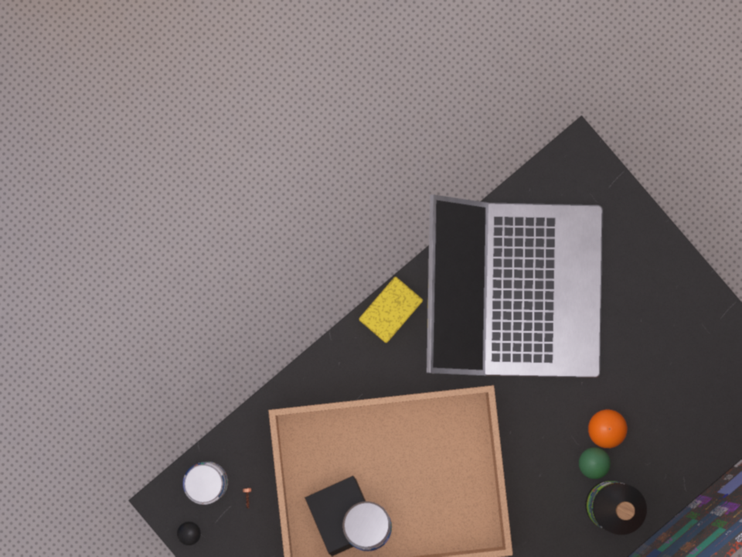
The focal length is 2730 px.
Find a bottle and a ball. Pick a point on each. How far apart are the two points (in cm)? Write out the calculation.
Bottle: pixel (616, 507), depth ≈ 464.1 cm
Ball: pixel (594, 463), depth ≈ 487.8 cm
Offset in the image plane ≈ 6.1 cm
Depth offset = 487.8 - 464.1 = 23.7 cm
Distance = √(offset in the image plane² + depth offset²) = √(6.1² + 23.7²) = 24.5 cm
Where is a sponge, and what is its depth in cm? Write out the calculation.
Location: (390, 309)
Edge pixels: (372, 331), (408, 288)
Apparent size = √((408 - 372)² + (331 - 288)²) = 56 px
Actual size ≈ 10.2 cm
Depth = focal length · actual size / apparent size = 2730 · 10.2 / 56 = 497.2 cm
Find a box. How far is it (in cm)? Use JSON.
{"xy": [334, 512], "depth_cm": 485.7}
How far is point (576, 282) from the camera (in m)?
4.94
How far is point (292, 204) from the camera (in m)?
5.61
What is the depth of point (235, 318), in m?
5.60
